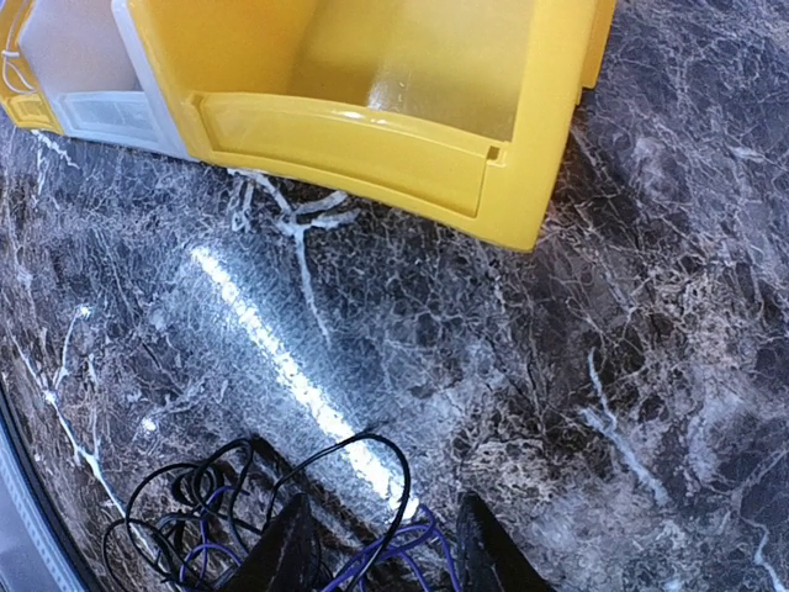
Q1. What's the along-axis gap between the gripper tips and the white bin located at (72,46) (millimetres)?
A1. 128 mm along the approach axis.

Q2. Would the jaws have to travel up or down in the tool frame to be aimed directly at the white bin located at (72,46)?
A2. Move up.

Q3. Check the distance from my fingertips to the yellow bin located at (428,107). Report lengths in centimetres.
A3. Roughly 12.3 cm.

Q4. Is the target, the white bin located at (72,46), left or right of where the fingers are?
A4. Easy: left.

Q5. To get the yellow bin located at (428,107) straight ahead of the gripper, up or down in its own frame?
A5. Shift up.

